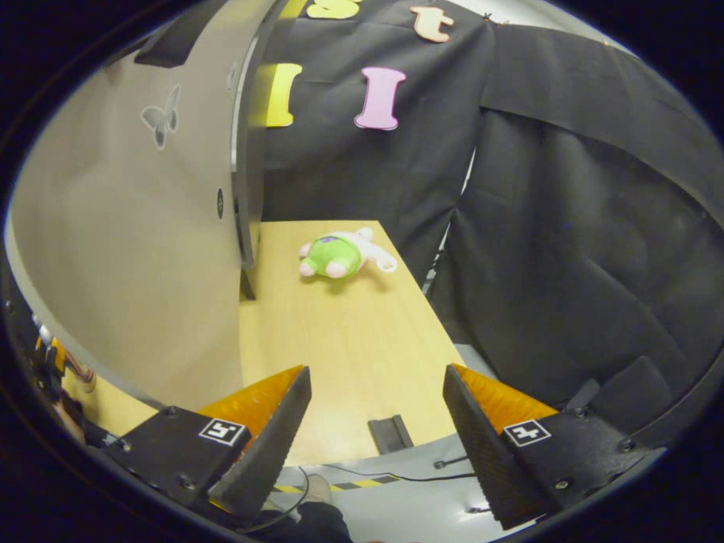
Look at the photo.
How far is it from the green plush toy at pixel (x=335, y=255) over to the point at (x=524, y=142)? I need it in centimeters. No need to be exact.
76 cm
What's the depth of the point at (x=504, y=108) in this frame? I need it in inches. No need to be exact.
24 in
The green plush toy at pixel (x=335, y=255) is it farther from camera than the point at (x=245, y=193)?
yep
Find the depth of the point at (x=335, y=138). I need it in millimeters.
750 mm
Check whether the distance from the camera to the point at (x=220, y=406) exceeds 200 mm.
nope
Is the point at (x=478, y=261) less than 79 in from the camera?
yep
